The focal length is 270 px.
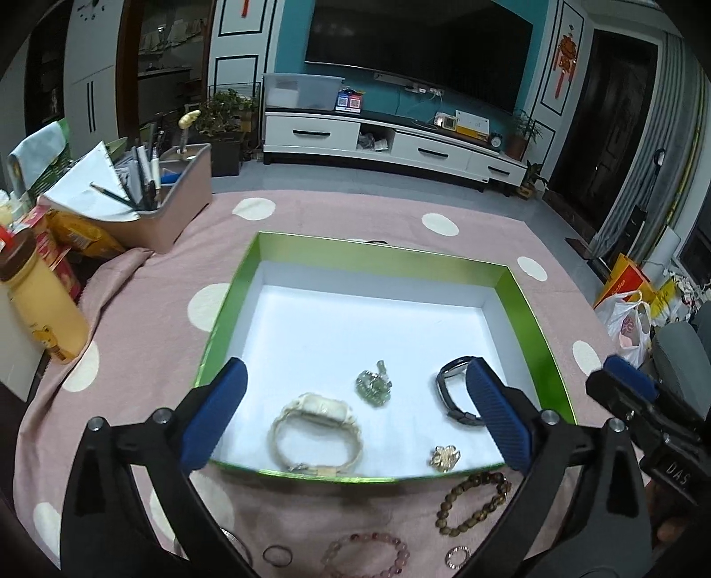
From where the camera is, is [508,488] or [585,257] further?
[585,257]

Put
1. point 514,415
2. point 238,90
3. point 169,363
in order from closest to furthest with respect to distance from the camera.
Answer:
point 514,415, point 169,363, point 238,90

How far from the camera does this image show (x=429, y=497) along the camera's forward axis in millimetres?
160

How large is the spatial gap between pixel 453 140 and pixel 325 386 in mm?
1906

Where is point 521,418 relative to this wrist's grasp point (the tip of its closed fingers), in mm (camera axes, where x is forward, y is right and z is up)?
(-66, 51, -7)

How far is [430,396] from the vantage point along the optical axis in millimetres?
228

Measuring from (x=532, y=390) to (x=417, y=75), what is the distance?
6.689 ft

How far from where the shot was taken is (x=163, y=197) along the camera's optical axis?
29.4 centimetres

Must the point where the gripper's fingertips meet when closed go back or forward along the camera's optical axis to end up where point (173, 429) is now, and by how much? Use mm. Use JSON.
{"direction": "back", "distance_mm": 73}

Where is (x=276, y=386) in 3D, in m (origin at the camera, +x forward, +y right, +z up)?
(0.213, -0.067, -0.088)

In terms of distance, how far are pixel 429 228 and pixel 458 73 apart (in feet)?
6.156

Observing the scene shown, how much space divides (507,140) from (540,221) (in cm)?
75.3

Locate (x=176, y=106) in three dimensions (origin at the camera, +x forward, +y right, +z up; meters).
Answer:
(2.329, -2.246, 2.203)

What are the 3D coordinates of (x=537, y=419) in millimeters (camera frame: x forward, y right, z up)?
(62, 55, -42)

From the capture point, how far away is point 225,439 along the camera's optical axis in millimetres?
169

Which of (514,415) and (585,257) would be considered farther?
(585,257)

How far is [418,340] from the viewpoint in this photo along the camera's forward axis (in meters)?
0.274

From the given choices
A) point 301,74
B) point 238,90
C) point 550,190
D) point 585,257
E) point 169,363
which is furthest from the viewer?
point 550,190

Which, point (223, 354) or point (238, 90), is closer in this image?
point (223, 354)

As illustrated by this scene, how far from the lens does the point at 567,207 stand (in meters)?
2.027

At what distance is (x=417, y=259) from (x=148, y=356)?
0.948 feet

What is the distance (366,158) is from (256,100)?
0.886 m

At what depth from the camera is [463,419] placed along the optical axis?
20.7cm

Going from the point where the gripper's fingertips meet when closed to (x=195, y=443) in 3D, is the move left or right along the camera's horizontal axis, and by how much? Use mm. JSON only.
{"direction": "left", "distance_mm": 47}

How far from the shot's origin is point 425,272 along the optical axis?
0.926ft

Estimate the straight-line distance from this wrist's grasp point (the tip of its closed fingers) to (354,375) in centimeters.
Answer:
11.5

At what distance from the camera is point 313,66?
1.434 metres
